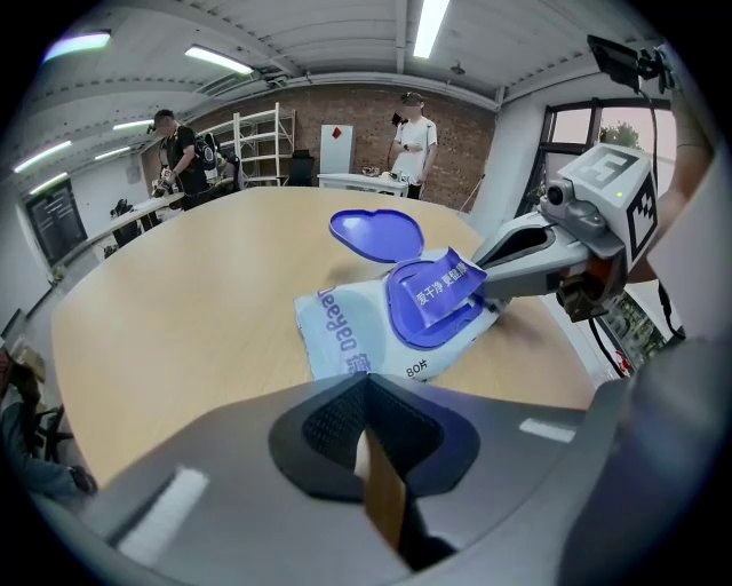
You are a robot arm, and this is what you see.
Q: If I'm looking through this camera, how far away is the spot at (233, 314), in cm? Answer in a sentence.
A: Relative to the camera, the spot at (233, 314) sits at a depth of 15.2 cm.
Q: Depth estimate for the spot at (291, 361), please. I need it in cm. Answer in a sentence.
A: The range from the camera to the spot at (291, 361) is 12.5 cm.
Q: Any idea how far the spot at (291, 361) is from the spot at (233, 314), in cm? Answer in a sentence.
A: Going straight from the spot at (291, 361) to the spot at (233, 314) covers 8.7 cm.
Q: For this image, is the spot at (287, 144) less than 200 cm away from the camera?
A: no
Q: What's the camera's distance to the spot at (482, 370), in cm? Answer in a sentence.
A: From the lens, the spot at (482, 370) is about 13.0 cm away.
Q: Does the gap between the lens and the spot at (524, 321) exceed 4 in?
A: yes
